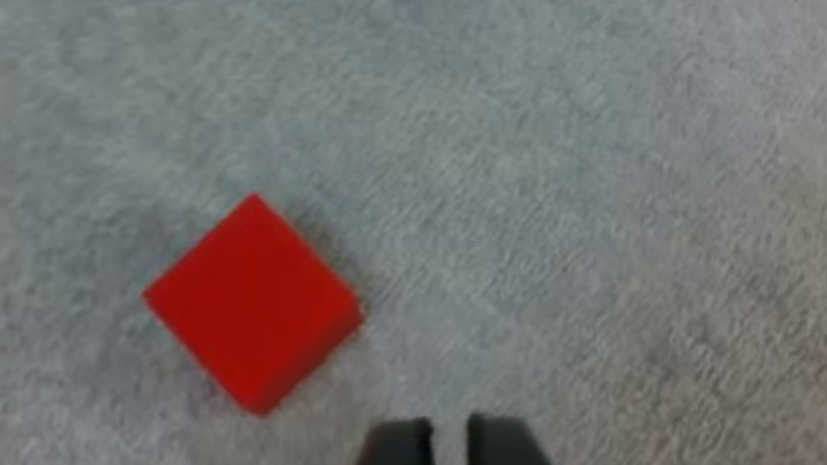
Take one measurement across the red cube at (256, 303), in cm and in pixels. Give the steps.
Physical size ≈ 3.9 cm
Opposite edges: (196, 361), (314, 250)
Size in pixels = √((314 − 196)² + (361 − 250)²) = 162 px
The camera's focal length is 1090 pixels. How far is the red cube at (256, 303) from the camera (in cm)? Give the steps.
Depth = focal length × physical size ÷ size in pixels = 1090 × 3.9 ÷ 162 = 26.2 cm
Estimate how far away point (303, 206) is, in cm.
31.2
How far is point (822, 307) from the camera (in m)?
0.30
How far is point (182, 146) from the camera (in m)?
0.32
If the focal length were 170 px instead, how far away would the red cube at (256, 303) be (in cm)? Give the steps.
Depth = focal length × physical size ÷ size in pixels = 170 × 3.9 ÷ 162 = 4.1 cm
